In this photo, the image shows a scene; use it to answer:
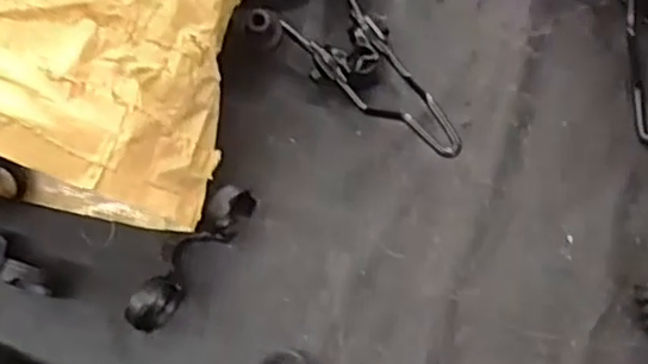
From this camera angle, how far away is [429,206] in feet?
1.92

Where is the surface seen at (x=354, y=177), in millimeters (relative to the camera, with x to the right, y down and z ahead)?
(24, -3, 600)

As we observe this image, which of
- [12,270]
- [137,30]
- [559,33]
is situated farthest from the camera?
[559,33]

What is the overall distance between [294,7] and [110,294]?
0.27 metres

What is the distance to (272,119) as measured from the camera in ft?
2.02

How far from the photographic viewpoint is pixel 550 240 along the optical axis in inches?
22.21

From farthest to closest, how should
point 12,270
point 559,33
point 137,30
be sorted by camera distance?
point 559,33, point 12,270, point 137,30

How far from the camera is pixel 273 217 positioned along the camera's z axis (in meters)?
0.59

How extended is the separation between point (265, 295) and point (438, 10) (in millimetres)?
274

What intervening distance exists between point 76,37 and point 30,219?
0.19 metres

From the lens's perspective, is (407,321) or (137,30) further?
(407,321)

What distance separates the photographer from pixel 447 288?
1.847 feet

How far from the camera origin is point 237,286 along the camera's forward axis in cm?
58.1

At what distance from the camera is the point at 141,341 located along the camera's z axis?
57.3 centimetres

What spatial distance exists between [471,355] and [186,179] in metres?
0.24

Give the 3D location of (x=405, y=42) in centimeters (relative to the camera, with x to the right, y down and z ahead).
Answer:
(6.8, -11.4, 62.9)

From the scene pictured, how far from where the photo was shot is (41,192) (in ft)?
2.01

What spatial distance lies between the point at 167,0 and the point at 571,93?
315 millimetres

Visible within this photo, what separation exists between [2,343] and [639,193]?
1.618ft

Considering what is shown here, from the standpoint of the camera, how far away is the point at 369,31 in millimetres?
607

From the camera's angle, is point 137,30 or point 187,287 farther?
point 187,287

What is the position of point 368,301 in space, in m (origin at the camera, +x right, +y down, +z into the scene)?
(0.034, 0.090, 0.569)

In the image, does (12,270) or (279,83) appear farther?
(279,83)
